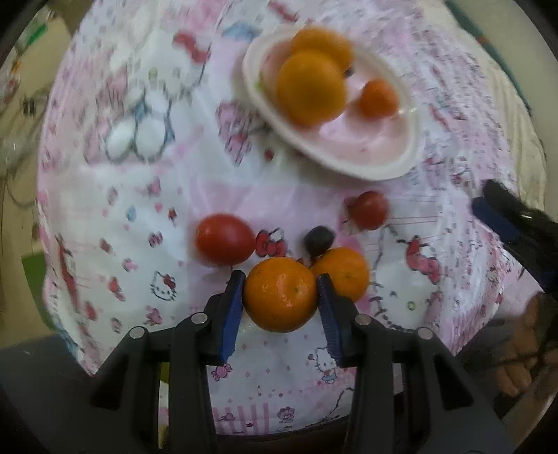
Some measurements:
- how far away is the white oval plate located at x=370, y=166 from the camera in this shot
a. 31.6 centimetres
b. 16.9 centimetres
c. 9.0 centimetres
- b
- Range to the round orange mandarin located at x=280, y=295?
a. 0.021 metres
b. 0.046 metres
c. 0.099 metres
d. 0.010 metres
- c
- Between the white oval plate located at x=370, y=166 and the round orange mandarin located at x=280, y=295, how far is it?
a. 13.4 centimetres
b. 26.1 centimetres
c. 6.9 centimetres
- a
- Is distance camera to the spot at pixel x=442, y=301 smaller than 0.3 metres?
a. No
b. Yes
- b
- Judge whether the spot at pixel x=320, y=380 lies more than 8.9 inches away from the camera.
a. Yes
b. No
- b
